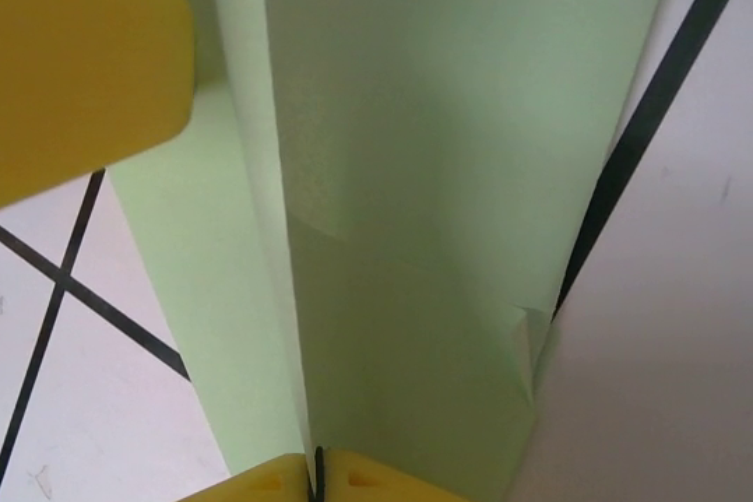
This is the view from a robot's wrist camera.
1. If the robot moves its gripper to the left, does the gripper head toward the paper located at (418, 217)?
no
2. Should the gripper move down or up in the image to line up with the paper located at (418, 217)?
up
